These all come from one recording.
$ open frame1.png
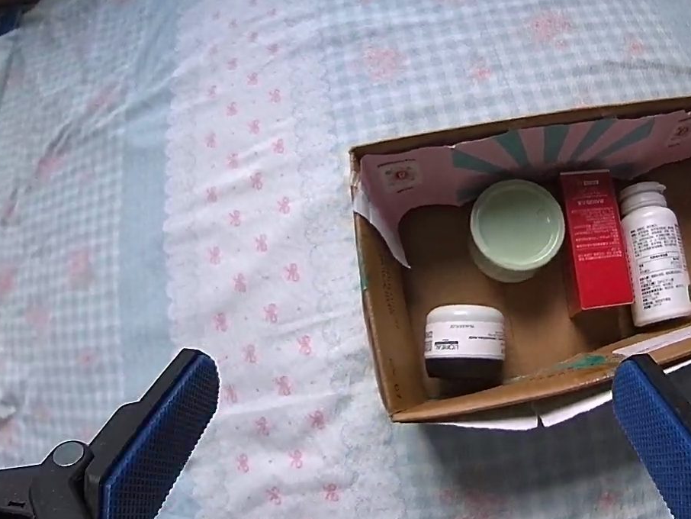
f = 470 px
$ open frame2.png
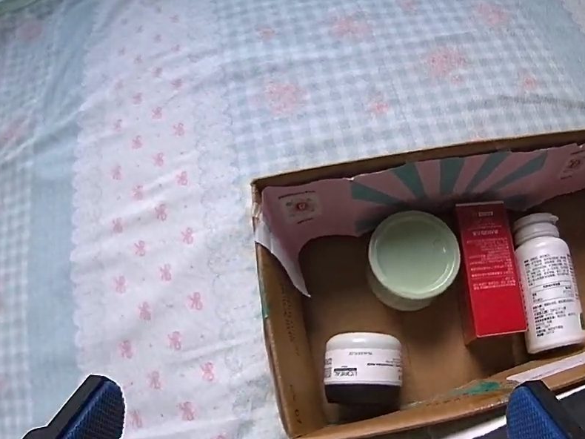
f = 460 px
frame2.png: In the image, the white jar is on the right.
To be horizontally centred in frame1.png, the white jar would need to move left.
